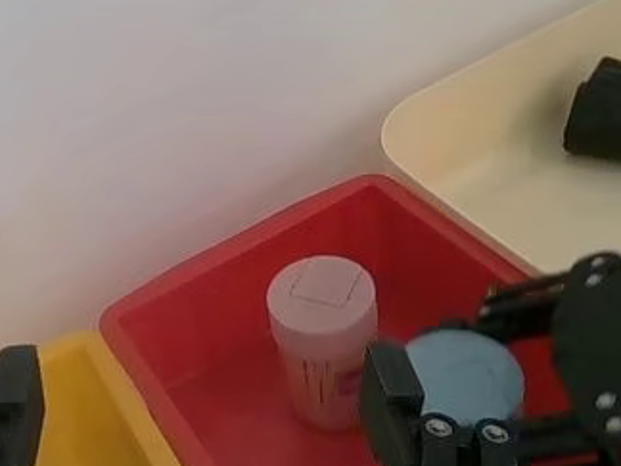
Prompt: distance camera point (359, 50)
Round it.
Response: 47 centimeters

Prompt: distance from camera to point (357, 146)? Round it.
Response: 51 centimeters

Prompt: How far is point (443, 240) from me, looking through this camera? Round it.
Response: 40 centimeters

